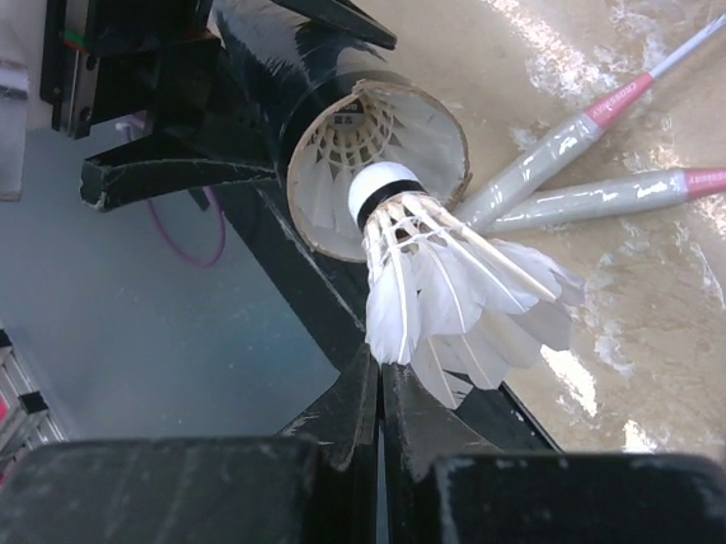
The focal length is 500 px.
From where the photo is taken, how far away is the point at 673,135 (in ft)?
1.117

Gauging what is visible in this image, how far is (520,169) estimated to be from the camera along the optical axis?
1.147 ft

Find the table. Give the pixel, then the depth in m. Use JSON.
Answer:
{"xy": [682, 298], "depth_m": 0.342}

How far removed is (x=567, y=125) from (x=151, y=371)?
0.501 metres

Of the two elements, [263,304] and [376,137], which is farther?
[263,304]

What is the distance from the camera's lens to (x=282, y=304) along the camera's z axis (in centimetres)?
49.2

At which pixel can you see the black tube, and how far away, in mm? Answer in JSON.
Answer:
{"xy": [319, 188], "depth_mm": 182}

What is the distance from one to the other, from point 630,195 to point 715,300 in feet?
0.313

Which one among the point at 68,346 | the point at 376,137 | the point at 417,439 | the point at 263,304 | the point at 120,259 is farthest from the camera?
the point at 68,346

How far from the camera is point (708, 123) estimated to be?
0.331m

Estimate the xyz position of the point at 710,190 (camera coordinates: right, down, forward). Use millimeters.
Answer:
(229, -54, 319)

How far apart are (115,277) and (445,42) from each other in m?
0.450

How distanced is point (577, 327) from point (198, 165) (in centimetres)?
29.4

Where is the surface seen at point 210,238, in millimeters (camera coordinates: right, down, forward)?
(-159, -35, 531)

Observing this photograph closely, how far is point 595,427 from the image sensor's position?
1.223 feet

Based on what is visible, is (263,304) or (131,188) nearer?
(131,188)

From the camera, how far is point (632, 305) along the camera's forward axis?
0.357 metres

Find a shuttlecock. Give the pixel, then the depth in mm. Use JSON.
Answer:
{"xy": [446, 284], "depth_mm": 134}

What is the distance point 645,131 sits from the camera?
13.72 inches

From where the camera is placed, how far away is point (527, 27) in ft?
1.256
